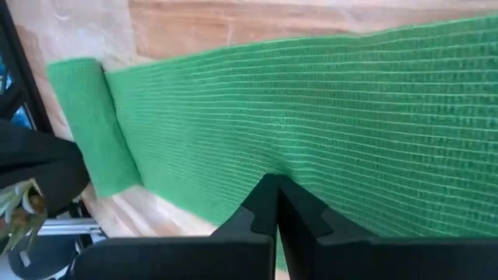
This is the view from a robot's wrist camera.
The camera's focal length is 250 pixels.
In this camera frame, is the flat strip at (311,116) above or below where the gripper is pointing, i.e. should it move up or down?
Up
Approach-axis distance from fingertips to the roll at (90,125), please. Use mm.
88 mm
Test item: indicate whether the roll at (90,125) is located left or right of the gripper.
Left
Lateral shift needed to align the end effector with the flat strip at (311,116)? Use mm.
10 mm right
